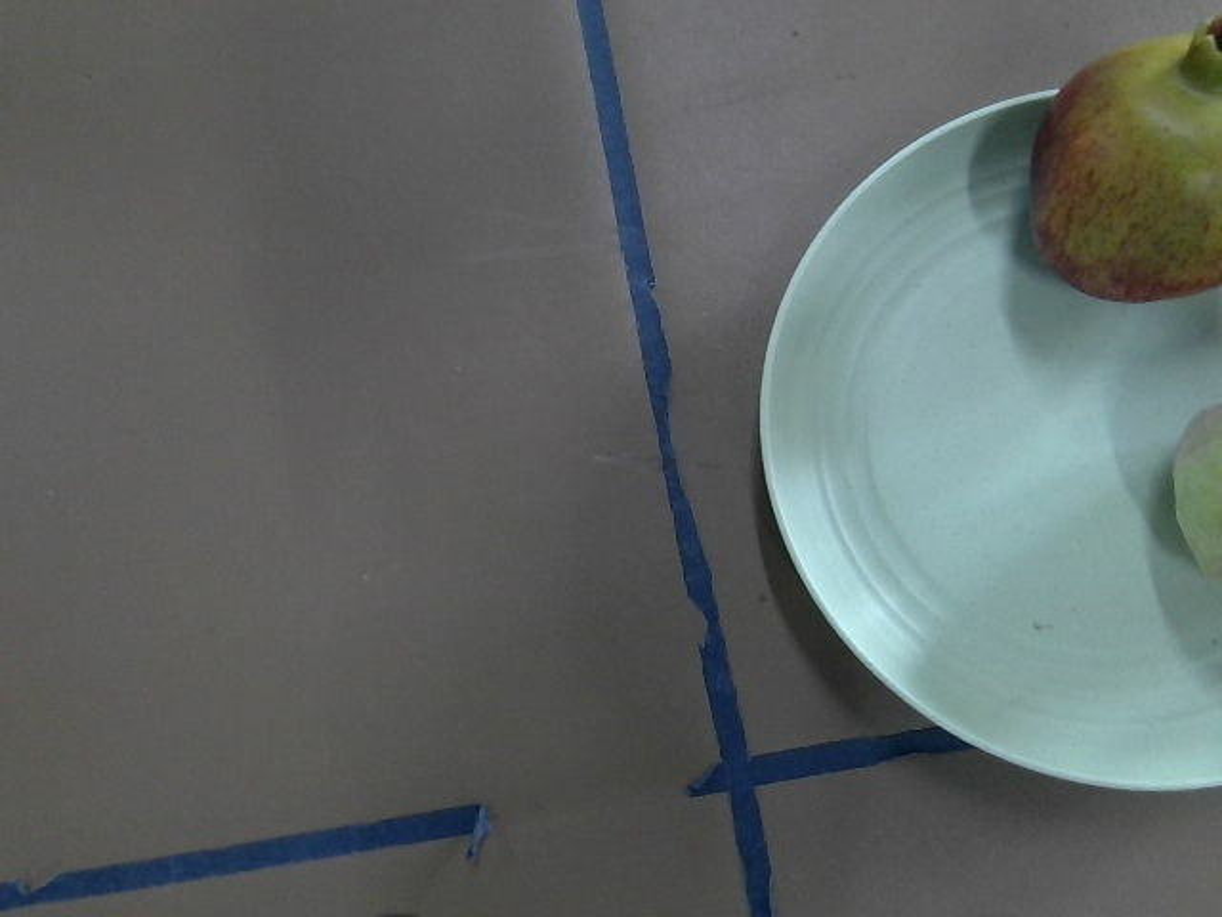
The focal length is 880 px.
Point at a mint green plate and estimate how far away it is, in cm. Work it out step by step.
Location: (957, 478)
Edges: (990, 107), (990, 753)
Span in pixels = 753 - 107 = 646 px
Real span: about 20.8 cm
Distance from the camera = focal length * real span / span in pixels = 880 * 20.8 / 646 = 28.3 cm
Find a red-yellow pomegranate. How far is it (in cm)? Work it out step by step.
Location: (1137, 182)
Edges: (1126, 48), (1126, 300)
Span in pixels = 300 - 48 = 252 px
Real span: about 7.3 cm
Distance from the camera = focal length * real span / span in pixels = 880 * 7.3 / 252 = 25.5 cm
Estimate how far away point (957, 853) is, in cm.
29.6
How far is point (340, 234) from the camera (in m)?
0.352
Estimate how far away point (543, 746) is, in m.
0.316
